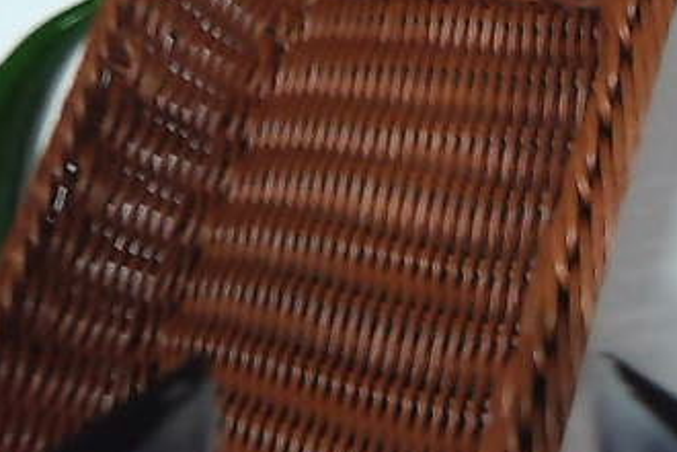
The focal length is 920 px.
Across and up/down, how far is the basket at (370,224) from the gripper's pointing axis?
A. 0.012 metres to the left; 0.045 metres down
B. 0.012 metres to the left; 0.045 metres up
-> A
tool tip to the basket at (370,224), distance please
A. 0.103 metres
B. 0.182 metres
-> B
